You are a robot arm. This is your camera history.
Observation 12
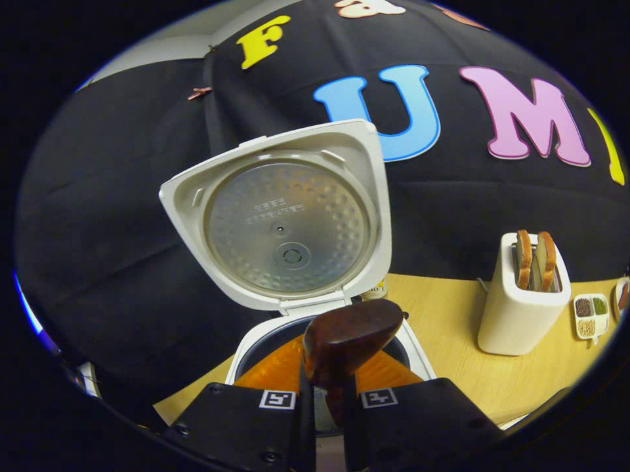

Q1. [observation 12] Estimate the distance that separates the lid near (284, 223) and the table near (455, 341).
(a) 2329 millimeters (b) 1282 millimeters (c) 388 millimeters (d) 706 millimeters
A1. (c) 388 millimeters

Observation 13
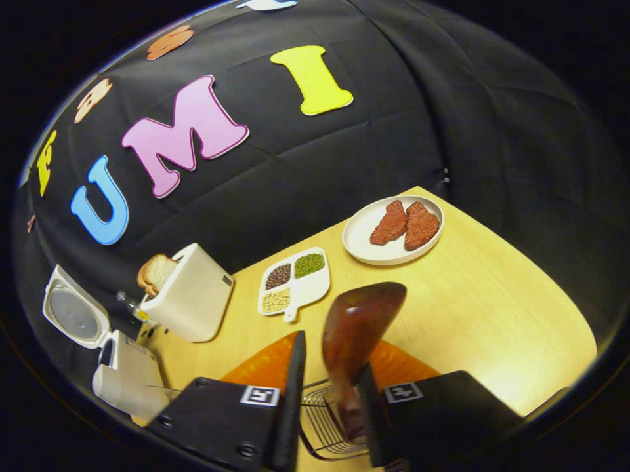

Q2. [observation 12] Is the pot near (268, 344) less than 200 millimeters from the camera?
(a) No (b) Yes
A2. (a) No

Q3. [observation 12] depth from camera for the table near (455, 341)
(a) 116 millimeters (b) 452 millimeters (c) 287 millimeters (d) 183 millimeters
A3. (c) 287 millimeters

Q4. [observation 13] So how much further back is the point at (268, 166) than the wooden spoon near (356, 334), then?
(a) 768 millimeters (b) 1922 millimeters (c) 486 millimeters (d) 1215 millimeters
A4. (c) 486 millimeters

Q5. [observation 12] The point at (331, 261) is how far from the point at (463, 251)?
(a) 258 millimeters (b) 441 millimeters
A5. (b) 441 millimeters

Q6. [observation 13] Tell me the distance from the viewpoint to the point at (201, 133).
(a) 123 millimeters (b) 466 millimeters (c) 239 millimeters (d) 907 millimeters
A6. (b) 466 millimeters

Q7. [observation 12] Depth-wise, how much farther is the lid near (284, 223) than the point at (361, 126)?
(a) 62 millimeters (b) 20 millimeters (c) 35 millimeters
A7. (a) 62 millimeters

